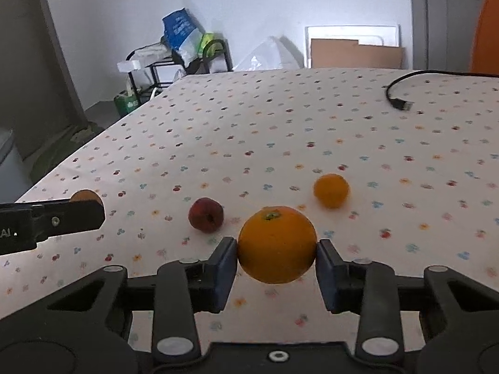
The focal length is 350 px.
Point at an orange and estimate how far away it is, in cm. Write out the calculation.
Pixel: (277, 240)
Edges: (277, 206), (277, 284)
Size in pixels = 284 − 206 = 78 px
Real size ≈ 3.0 cm
Depth = focal length × real size ÷ size in pixels = 350 × 3.0 ÷ 78 = 13.5 cm
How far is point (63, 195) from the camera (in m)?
0.32
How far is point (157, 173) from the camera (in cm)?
32.4
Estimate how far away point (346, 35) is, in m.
1.59
